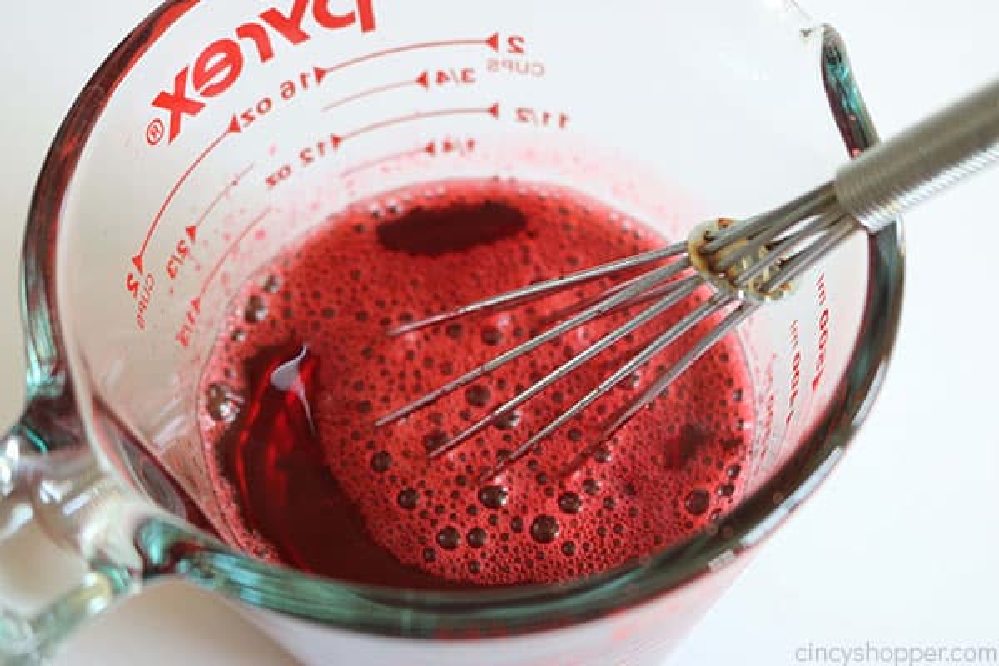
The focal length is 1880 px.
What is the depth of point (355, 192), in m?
0.349
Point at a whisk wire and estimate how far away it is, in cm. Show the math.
Position in the image: (538, 342)
Opposite edges: (375, 425), (688, 262)
Size in the image = √((688 − 375)² + (425 − 262)²) = 353 px
Actual size ≈ 5.4 cm
Depth = focal length × actual size ÷ size in the image = 1880 × 5.4 ÷ 353 = 28.8 cm
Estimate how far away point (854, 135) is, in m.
0.276
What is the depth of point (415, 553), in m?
0.302
